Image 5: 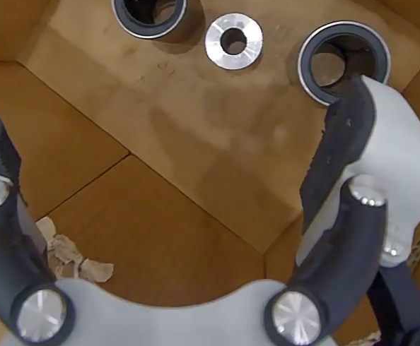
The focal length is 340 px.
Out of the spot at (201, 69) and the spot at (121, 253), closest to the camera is the spot at (121, 253).
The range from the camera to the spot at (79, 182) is two hundred twenty-four millimetres.
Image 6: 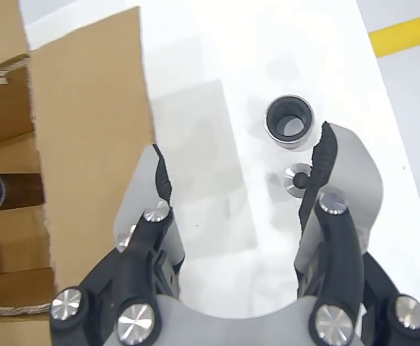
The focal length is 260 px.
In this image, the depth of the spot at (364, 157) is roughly eighty-six millimetres.
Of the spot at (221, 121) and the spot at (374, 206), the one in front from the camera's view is the spot at (374, 206).
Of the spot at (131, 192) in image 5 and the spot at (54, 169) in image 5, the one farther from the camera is the spot at (131, 192) in image 5.
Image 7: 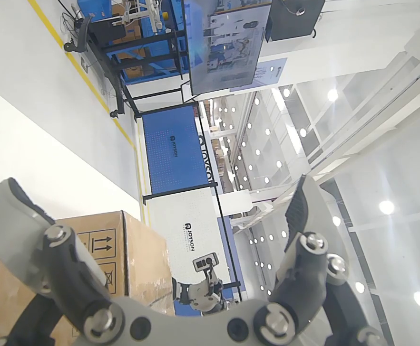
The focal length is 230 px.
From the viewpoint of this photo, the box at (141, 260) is three hundred seven millimetres away.
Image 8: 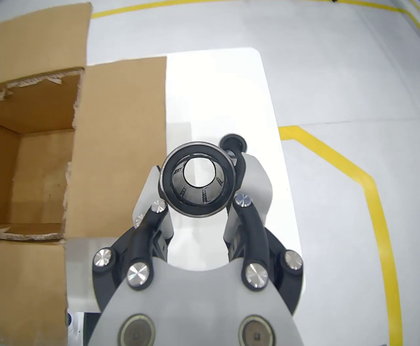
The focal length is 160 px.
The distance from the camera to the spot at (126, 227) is one hundred sixty-three millimetres.
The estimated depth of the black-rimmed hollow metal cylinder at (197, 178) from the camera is three hundred thirty-eight millimetres.
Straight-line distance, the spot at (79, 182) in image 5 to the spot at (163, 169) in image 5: eighty-eight millimetres.
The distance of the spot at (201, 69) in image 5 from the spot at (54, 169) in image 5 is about one hundred thirty-six millimetres.
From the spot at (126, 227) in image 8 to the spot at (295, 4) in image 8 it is two thousand two hundred seventy millimetres.
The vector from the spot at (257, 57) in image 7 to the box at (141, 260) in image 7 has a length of two thousand seven hundred seventy-nine millimetres.
